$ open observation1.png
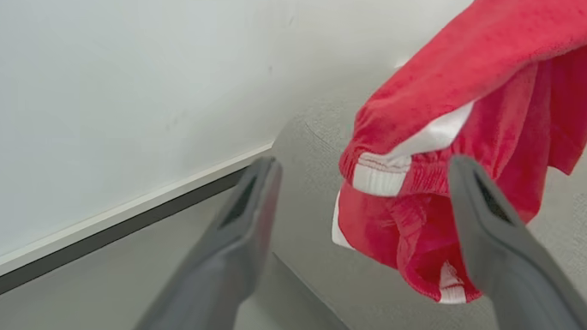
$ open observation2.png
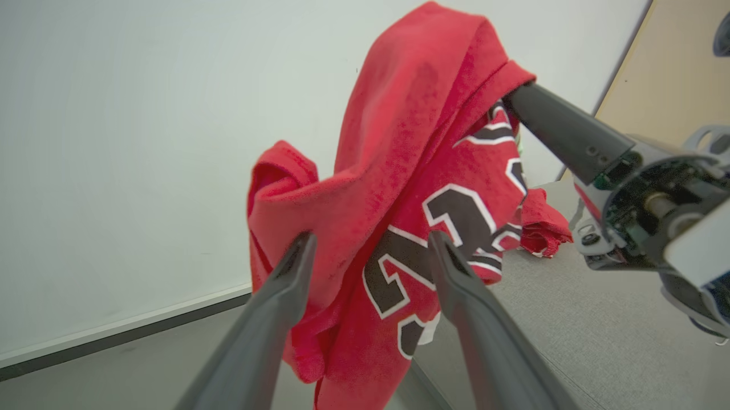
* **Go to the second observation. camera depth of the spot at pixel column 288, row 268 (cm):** 9.0
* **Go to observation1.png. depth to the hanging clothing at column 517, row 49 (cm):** 15.8
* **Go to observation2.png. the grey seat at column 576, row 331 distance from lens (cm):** 40.6
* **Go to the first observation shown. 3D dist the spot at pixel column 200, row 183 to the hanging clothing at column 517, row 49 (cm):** 75.0
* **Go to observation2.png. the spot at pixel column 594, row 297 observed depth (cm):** 45.3
